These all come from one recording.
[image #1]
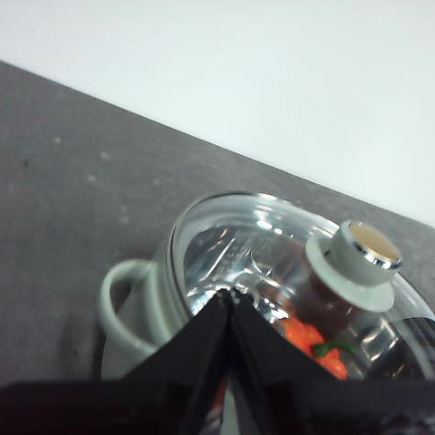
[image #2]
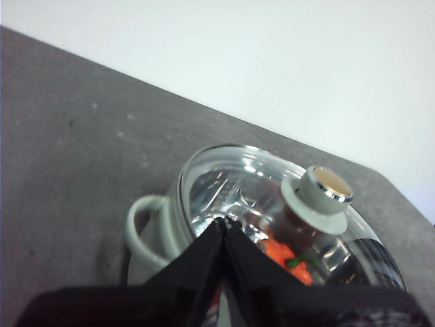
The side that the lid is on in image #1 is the right.
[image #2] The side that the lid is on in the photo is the right.
